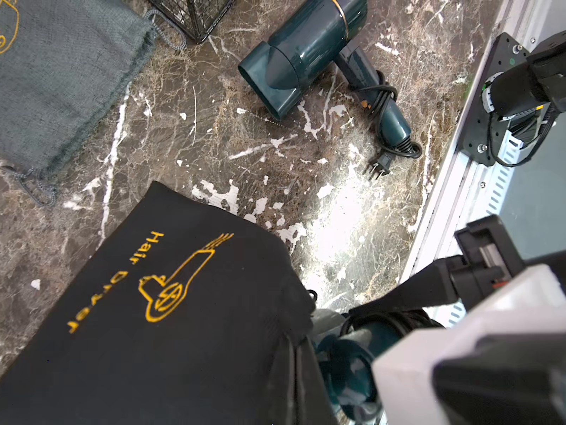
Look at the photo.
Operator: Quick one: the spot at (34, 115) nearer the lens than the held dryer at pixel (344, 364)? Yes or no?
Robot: no
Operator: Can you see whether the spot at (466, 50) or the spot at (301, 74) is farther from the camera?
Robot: the spot at (466, 50)
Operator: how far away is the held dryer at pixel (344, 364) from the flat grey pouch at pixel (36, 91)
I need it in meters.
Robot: approx. 0.362 m
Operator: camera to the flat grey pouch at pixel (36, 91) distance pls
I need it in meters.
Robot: approx. 0.253 m
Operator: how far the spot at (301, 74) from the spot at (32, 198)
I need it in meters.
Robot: approx. 0.310 m
